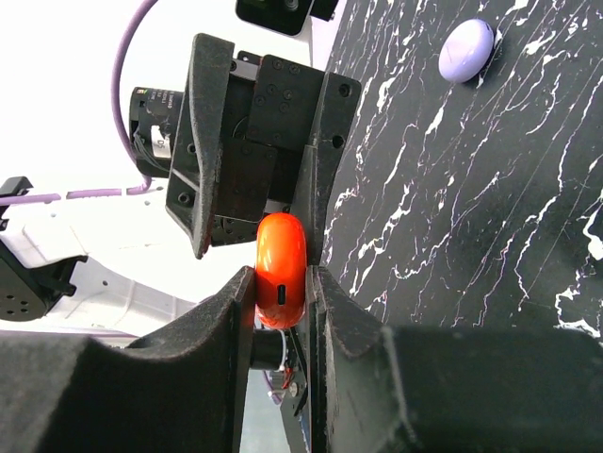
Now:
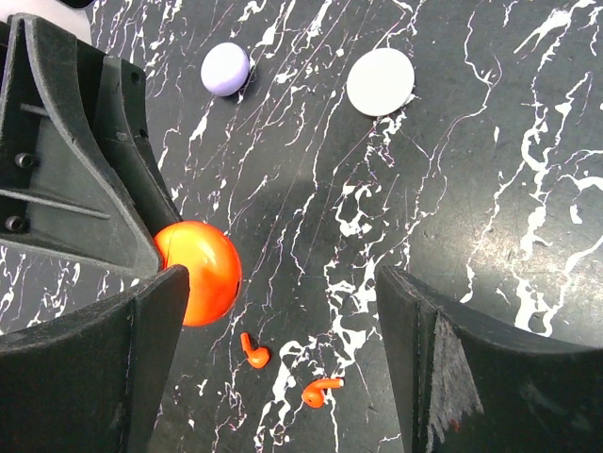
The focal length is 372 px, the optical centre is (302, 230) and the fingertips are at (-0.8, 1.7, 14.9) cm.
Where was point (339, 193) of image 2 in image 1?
[594, 198]
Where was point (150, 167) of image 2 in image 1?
[322, 167]
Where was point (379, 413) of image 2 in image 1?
out of view
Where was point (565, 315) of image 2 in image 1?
out of view
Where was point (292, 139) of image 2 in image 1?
[536, 125]
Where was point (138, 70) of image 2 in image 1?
[349, 80]
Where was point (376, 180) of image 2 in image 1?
out of view
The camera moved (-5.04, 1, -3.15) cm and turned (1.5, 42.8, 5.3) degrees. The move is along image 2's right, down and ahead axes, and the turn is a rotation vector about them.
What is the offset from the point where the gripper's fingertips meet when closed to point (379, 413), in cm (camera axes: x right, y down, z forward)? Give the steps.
In image 1: out of view, so can't triangulate
Depth by eye: about 25.7 cm
Right of the camera: about 5.4 cm
Down from the camera: about 12.8 cm
From the fingertips = (right, down, depth) - fingertips = (5.4, 12.8, 25.7) - (-0.8, 1.7, 14.9) = (6.2, 11.1, 10.8) cm
If I closed now, would that point be between the fingertips? no
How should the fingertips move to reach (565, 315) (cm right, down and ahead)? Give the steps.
In image 1: out of view, so can't triangulate
Depth by eye: about 21.5 cm
Right of the camera: about 15.5 cm
Down from the camera: about 5.0 cm
From the fingertips = (right, down, depth) - fingertips = (15.5, 5.0, 21.5) - (-0.8, 1.7, 14.9) = (16.3, 3.3, 6.6) cm
If I closed now, would that point be between the fingertips? no
